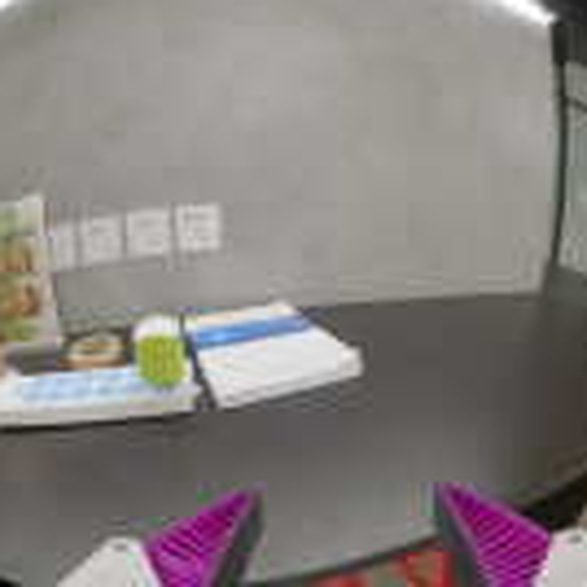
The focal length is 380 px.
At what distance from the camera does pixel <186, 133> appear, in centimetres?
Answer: 68.8 cm
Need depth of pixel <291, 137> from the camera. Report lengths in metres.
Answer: 0.739 m
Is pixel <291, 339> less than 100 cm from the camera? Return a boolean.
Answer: true
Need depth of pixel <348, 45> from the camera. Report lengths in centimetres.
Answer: 70.3 cm
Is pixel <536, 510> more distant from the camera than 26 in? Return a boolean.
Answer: true
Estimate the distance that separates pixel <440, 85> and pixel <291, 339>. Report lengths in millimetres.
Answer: 688 mm
